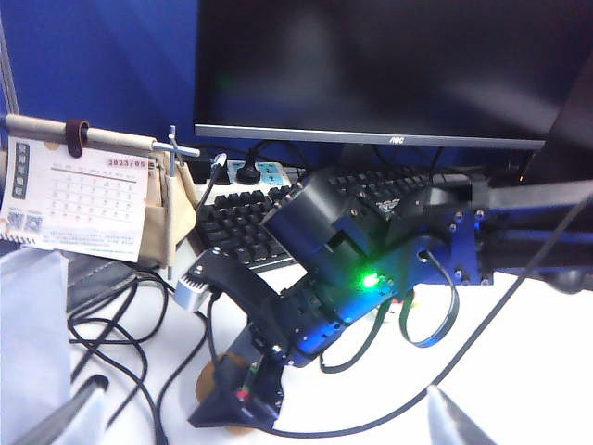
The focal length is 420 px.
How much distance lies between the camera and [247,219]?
584 mm

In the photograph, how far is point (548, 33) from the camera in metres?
0.616

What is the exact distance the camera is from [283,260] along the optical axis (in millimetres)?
560

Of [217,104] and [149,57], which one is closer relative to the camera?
[217,104]

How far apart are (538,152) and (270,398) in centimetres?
69.6

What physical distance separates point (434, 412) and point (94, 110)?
0.666 metres

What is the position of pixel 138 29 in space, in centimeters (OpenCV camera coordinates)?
(-22.6, -26.5, 57.7)

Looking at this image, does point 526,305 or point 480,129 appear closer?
point 526,305

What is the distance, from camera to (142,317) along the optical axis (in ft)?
1.521

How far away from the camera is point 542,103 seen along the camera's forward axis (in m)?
0.698

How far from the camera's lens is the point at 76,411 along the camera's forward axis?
3.24 inches

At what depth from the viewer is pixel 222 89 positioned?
52.3 cm

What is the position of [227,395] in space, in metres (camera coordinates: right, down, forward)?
(-0.058, 0.130, 0.319)

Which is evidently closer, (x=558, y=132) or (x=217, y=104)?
(x=217, y=104)

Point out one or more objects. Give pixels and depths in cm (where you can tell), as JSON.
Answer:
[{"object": "desk calendar", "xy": [80, 198], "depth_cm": 44.9}, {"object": "kiwi", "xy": [209, 375]}]

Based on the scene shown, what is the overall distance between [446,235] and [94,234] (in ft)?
1.184

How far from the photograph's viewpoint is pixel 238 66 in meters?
0.512

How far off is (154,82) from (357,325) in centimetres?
45.3
